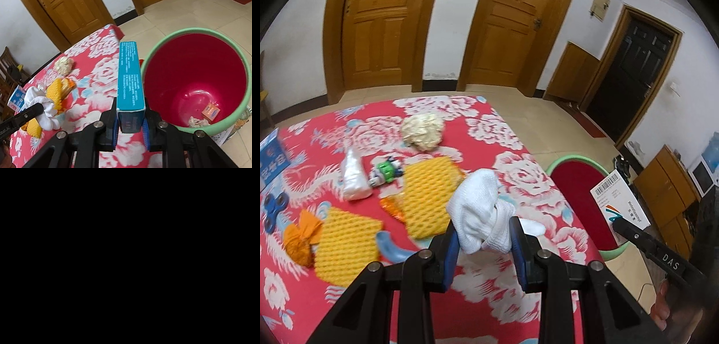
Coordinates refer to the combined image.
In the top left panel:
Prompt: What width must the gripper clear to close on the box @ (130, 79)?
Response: 19 millimetres

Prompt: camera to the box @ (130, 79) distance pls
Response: 100 millimetres

